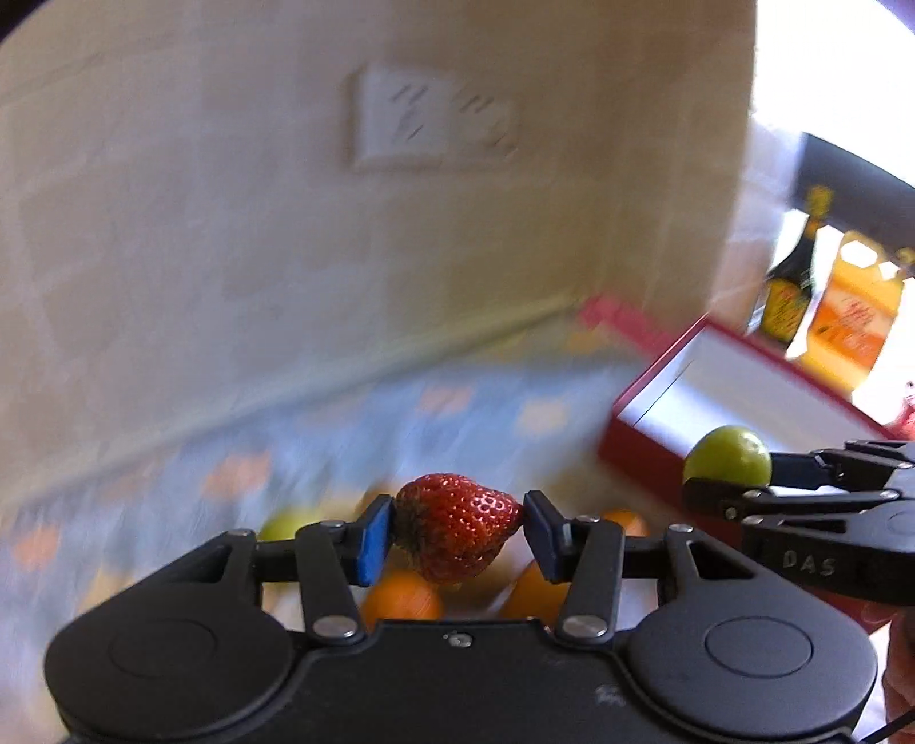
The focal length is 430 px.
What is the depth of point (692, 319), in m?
0.433
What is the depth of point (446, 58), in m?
0.282
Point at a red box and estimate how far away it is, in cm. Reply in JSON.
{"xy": [713, 378], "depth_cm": 42.5}
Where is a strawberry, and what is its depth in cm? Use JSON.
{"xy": [452, 525], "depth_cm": 13.0}
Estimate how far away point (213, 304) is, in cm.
29.2
